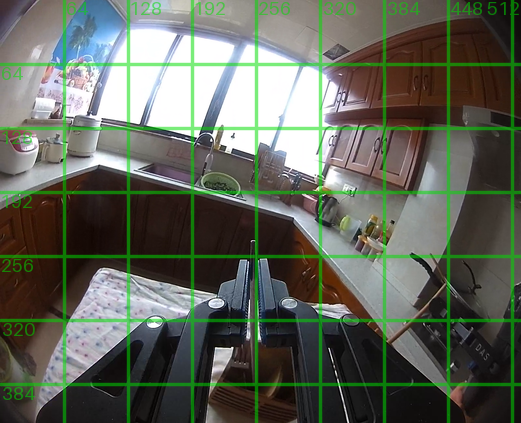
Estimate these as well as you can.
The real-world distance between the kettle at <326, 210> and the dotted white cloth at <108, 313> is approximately 147 cm.
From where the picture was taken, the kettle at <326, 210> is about 146 cm away.
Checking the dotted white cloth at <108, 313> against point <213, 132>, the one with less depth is the dotted white cloth at <108, 313>.
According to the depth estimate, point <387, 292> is 69 cm from the camera.
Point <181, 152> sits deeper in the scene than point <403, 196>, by 57 cm.
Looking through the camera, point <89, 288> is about 33 cm away.
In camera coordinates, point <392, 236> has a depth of 87 cm.
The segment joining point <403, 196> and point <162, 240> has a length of 167 cm.
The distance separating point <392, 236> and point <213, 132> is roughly 169 cm.
